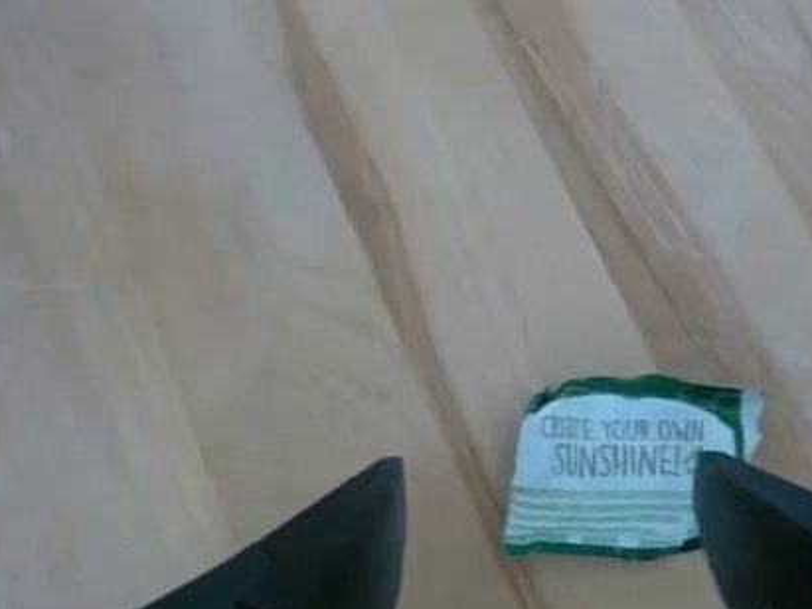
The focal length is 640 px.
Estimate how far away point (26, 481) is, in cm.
12.5
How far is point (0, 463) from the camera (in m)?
0.13
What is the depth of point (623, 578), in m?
0.12
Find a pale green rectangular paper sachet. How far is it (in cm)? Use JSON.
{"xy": [615, 432], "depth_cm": 12.1}
